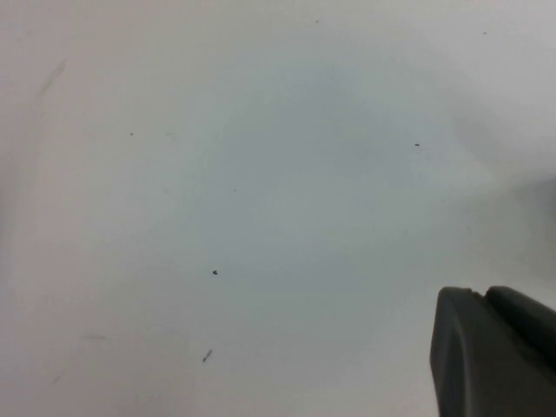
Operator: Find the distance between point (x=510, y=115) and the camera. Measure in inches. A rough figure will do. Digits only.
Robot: 14
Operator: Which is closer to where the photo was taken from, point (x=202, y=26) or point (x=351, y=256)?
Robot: point (x=351, y=256)
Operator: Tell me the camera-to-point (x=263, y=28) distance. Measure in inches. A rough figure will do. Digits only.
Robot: 19
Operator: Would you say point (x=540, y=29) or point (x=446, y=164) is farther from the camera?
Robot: point (x=540, y=29)
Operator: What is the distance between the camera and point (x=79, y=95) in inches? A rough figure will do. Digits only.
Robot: 17
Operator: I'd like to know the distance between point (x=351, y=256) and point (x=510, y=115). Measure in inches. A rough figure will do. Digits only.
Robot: 6
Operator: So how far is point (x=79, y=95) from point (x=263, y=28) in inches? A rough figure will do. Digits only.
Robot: 7
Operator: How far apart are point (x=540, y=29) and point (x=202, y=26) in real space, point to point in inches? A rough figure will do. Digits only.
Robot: 11
